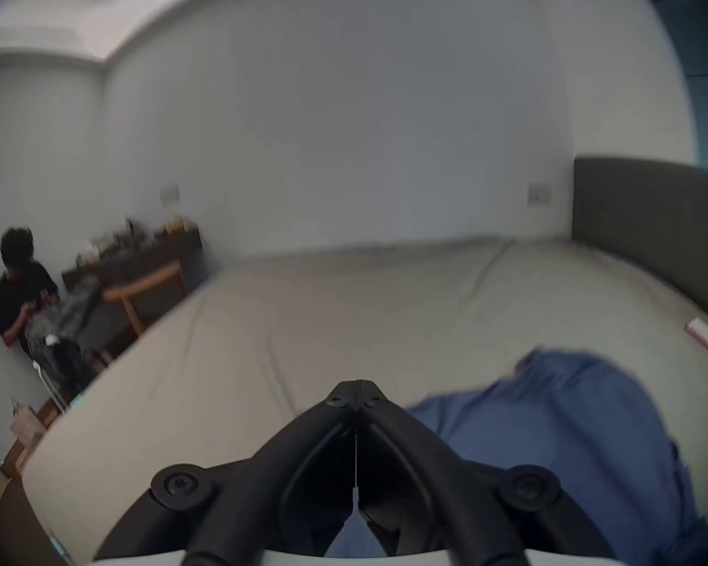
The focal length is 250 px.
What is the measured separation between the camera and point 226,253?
1363 mm

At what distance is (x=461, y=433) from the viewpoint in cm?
31.1

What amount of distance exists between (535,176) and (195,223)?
6.540ft

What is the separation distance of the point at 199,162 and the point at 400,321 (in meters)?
1.382

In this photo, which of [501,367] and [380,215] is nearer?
[501,367]

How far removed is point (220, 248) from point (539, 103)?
6.702 ft

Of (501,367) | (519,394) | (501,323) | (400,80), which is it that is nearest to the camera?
(519,394)

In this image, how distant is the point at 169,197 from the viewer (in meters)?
1.238

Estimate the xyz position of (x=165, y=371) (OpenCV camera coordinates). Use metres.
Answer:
(-0.473, 0.227, 0.488)

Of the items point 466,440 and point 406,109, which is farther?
point 406,109

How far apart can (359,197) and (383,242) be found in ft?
0.857

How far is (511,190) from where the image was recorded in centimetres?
109.6

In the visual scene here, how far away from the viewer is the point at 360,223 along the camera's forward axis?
4.067 feet

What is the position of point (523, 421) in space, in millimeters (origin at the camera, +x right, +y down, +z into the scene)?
(267, 223, 297)

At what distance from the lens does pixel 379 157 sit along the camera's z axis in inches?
43.41

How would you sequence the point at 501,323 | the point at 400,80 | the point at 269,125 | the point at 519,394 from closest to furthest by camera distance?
the point at 519,394 → the point at 501,323 → the point at 400,80 → the point at 269,125

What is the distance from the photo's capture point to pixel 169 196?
4.055 ft

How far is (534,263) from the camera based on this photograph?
0.865 meters

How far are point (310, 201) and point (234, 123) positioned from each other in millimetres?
625

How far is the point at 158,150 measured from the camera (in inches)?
43.86

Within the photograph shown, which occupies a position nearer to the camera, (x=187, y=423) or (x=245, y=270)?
(x=187, y=423)

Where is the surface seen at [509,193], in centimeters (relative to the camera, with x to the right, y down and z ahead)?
(82.3, -46.9, 110.4)

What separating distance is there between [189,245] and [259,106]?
0.871 metres
